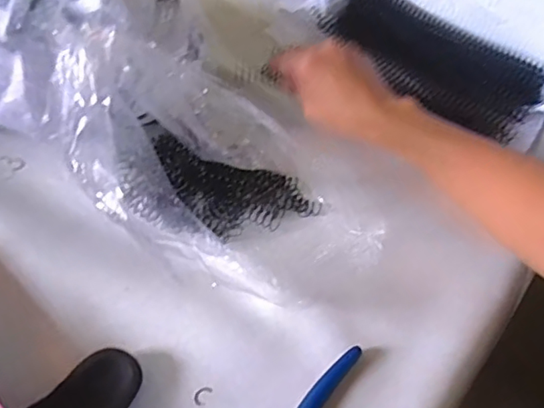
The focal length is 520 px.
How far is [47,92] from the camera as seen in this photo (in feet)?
1.351

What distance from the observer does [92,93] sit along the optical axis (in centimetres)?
42.0

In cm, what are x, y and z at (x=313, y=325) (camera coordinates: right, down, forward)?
(3.2, 9.2, 39.1)

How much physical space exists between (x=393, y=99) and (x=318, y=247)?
0.444 ft

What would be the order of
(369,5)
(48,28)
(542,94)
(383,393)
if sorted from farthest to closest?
(369,5)
(542,94)
(48,28)
(383,393)

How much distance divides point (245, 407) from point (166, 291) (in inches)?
4.22

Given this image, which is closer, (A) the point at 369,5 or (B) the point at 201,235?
(B) the point at 201,235

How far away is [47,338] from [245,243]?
0.155 m

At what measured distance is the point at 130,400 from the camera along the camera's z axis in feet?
1.200

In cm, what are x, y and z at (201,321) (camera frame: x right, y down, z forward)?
(-5.1, 8.8, 39.8)

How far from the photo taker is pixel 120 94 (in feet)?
1.387

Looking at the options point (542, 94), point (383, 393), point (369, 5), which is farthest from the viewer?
point (369, 5)

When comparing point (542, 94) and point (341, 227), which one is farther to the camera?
point (542, 94)

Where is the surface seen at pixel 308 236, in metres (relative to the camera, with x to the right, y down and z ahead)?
(0.032, 0.027, 0.437)

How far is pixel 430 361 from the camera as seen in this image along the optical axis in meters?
0.368

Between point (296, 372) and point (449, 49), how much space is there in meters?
0.376

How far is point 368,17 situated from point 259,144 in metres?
0.229

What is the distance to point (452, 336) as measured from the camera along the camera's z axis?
0.378 metres

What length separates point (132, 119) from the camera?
430 mm

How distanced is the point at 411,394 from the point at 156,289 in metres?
0.205

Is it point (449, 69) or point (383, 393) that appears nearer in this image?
point (383, 393)

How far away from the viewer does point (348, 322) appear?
1.279ft

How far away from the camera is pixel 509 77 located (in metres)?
0.502
